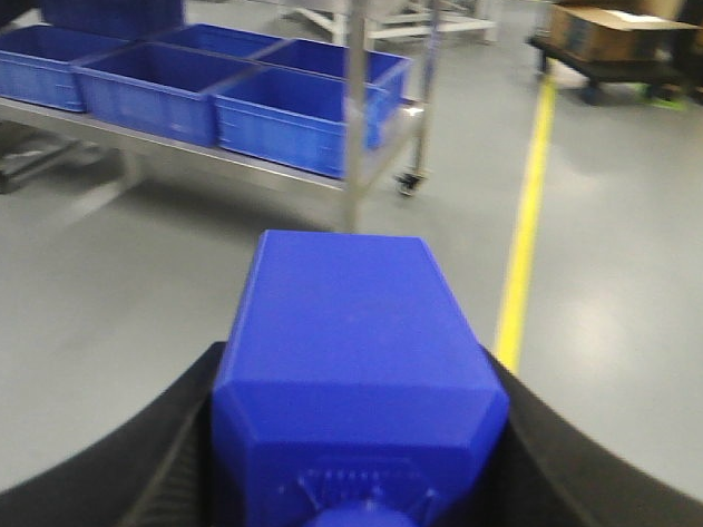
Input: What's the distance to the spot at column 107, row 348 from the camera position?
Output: Estimated at 150.1 cm.
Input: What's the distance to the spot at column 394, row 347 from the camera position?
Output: Estimated at 10.4 cm.
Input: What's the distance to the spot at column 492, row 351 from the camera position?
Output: Estimated at 157.4 cm.
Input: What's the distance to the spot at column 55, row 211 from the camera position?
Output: Estimated at 202.5 cm.
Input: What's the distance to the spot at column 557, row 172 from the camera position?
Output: Estimated at 251.6 cm.
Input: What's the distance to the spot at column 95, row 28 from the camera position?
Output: Estimated at 198.2 cm.
